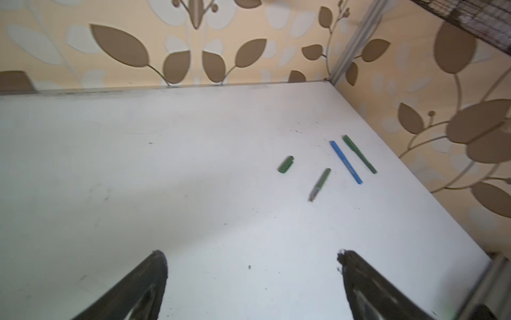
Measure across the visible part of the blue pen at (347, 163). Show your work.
True size ≈ 13.8 cm
Opposite edges: (331, 141), (361, 183)
Size in pixels = √((361 − 331)² + (183 − 141)²) = 52 px
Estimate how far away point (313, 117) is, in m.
0.60
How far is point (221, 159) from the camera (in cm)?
41.1
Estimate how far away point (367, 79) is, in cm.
69.8
